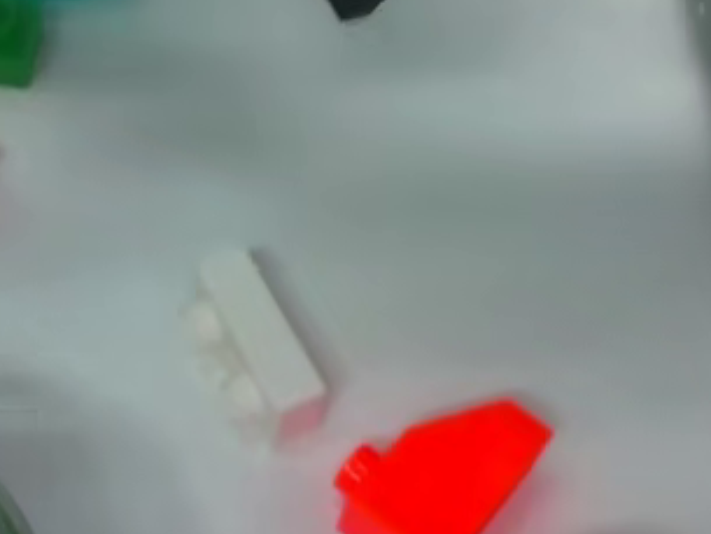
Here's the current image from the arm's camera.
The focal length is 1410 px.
Roughly how far is the surface at (507, 141) from the surface at (390, 80) in the actual scene?
26 mm
Of the surface at (217, 87) and the surface at (29, 511), which one is farther from the camera?
The surface at (217, 87)
In this image, is the surface at (369, 260) over 400 mm away from the camera?
No
Who's closer to the camera, the surface at (236, 437) or the surface at (390, 80)?
The surface at (236, 437)
